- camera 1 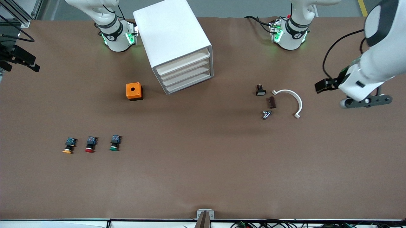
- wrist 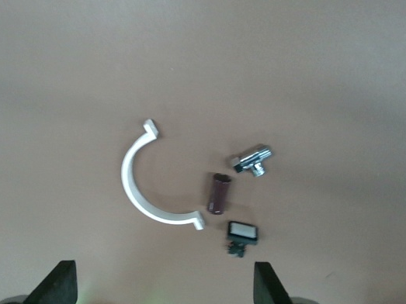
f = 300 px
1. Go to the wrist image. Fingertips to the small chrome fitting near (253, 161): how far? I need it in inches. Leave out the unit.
12.4
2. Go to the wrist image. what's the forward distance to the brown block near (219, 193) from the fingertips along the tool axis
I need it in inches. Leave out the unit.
12.2
